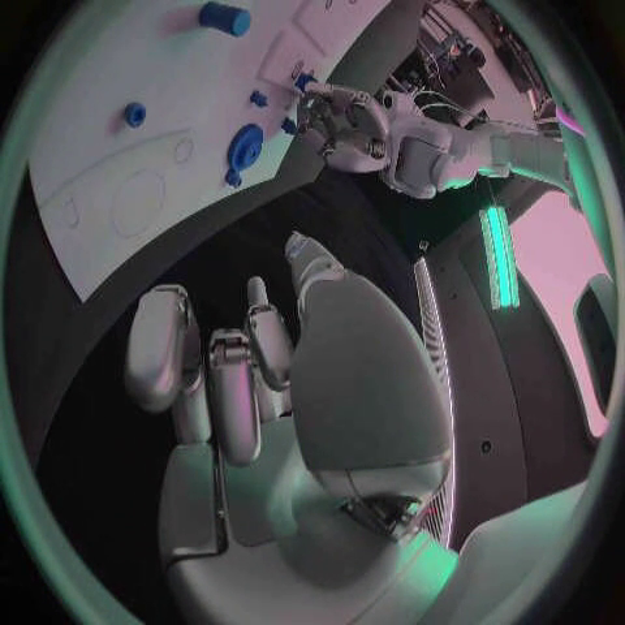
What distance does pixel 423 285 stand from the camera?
2.192m

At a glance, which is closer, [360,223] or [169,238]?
[169,238]

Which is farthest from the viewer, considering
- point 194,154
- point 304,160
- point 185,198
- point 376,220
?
point 376,220

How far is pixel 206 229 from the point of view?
0.285 m

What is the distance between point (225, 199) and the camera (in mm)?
279

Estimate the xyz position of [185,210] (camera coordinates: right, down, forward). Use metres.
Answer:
(-0.165, -0.112, 0.189)

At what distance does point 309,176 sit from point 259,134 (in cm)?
48.6

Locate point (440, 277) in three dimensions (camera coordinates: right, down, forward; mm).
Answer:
(1865, -394, 2036)

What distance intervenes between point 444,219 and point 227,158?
3148 mm

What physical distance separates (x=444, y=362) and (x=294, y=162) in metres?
1.866

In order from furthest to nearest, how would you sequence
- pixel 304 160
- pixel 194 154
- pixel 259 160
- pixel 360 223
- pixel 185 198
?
pixel 360 223 → pixel 304 160 → pixel 259 160 → pixel 185 198 → pixel 194 154

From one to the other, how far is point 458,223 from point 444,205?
372mm

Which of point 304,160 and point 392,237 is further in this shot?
point 392,237

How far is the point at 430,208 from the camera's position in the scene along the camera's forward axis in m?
2.121

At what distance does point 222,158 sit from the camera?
0.599 feet

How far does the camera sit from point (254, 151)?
0.667 feet

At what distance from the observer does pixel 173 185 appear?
5.60 inches

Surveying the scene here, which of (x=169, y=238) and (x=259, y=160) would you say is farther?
(x=259, y=160)

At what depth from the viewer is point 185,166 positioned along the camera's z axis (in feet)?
0.457

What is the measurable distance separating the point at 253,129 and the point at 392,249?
237.7cm

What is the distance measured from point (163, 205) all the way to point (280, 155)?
0.843 feet

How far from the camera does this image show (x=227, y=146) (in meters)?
0.174

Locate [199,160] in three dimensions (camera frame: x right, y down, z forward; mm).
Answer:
(-126, -142, 153)
